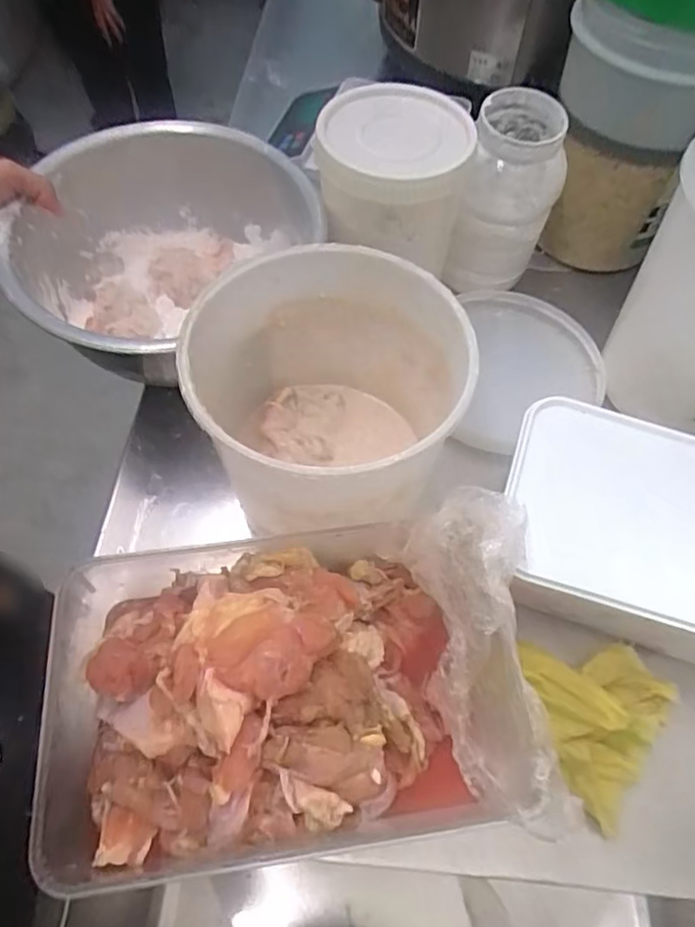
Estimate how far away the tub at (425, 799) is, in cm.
35.8
